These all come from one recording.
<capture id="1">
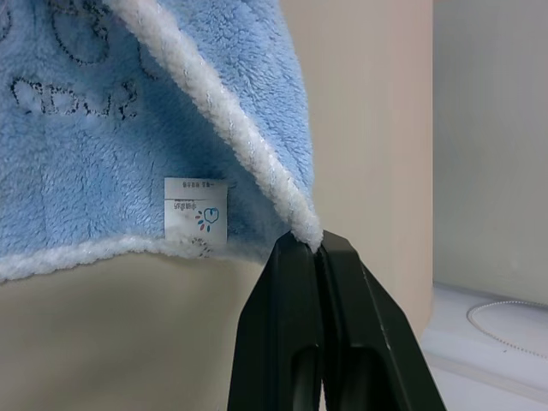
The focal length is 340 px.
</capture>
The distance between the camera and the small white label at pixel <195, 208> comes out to 11.4 cm.
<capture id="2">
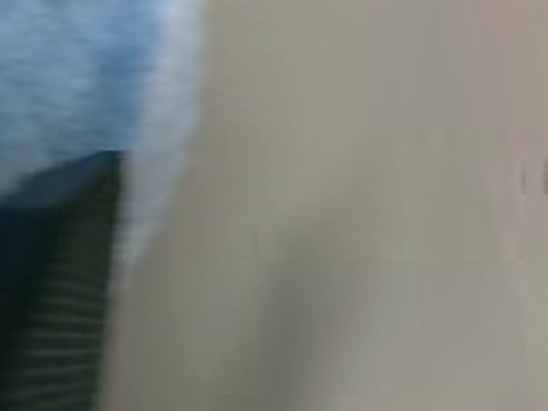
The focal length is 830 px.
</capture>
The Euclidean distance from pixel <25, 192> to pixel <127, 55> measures 4.4 cm.
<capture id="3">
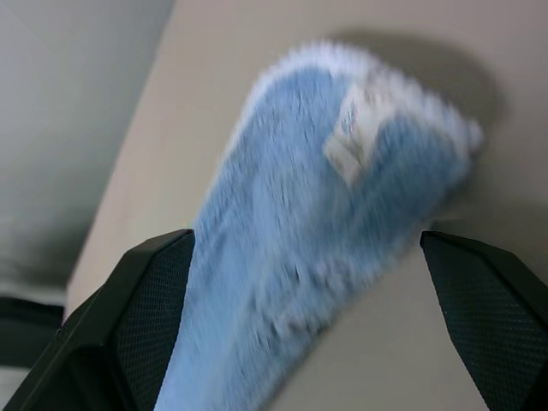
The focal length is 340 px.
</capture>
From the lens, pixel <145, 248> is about 7.9 cm away.
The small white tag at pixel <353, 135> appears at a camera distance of 10.0 cm.
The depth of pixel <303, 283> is 11.8 cm.
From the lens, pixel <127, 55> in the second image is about 11.7 cm away.
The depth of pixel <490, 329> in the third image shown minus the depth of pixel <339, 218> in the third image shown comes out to -3.6 cm.
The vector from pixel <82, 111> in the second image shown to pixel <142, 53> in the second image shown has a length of 1.3 cm.
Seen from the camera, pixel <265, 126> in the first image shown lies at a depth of 10.4 cm.
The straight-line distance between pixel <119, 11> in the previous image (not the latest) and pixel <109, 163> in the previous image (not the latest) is 3.5 cm.
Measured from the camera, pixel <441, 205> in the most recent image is 8.6 cm away.
